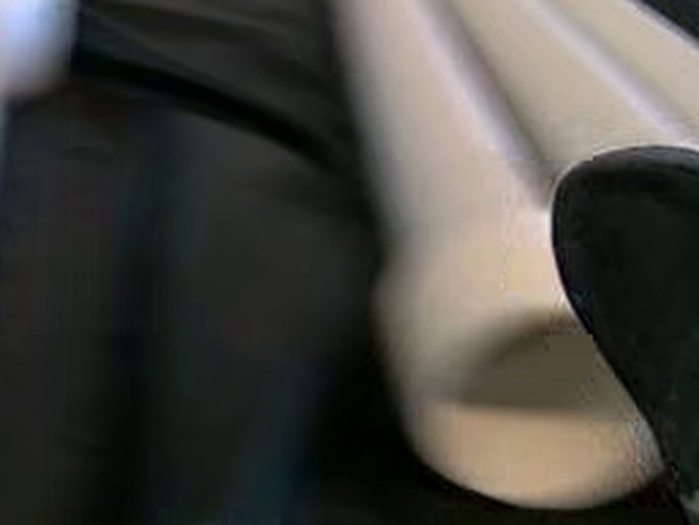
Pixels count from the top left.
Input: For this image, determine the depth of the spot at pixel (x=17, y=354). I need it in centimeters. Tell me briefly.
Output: Its depth is about 22 centimetres.
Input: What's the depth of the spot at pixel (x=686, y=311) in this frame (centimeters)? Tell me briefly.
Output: Maybe 9 centimetres.
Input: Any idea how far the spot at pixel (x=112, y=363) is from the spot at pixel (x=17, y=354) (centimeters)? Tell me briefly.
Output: Best guess: 2 centimetres.
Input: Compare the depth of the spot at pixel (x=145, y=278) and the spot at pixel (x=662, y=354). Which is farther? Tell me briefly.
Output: The more distant is the spot at pixel (x=145, y=278).
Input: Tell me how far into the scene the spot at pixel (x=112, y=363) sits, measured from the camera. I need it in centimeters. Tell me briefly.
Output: It's 22 centimetres away.
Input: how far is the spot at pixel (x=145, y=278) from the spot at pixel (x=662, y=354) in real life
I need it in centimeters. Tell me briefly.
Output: Roughly 17 centimetres.
